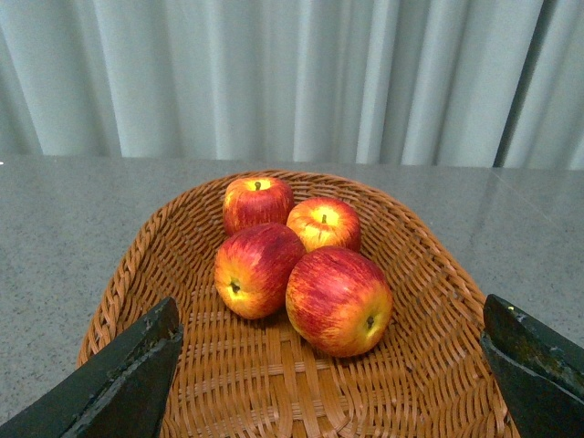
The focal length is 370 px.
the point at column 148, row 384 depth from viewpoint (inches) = 3
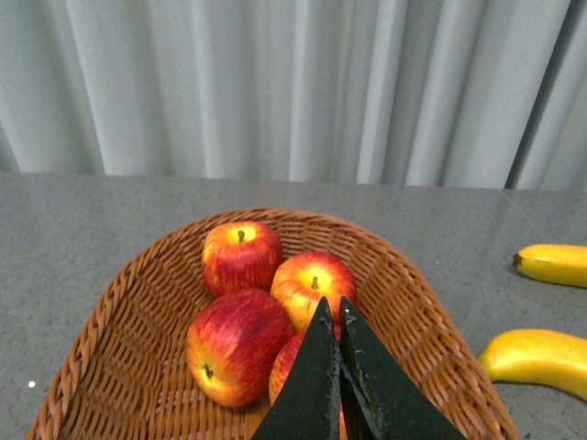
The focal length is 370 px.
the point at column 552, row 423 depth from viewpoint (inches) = 10
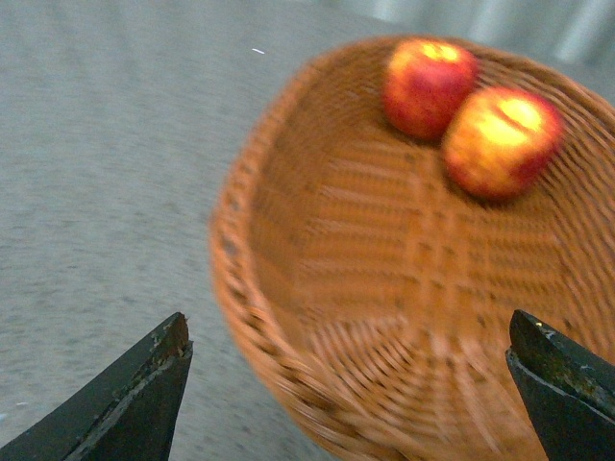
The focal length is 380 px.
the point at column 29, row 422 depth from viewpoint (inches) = 7
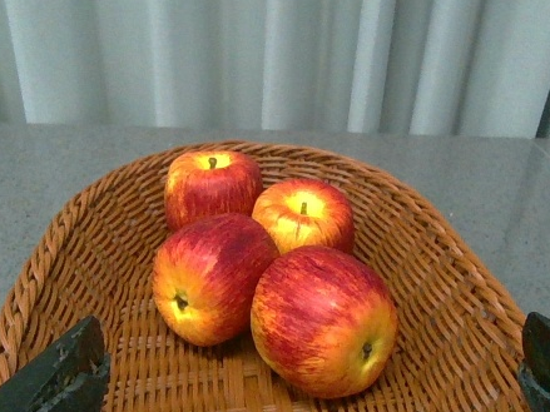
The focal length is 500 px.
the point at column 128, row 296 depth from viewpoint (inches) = 13
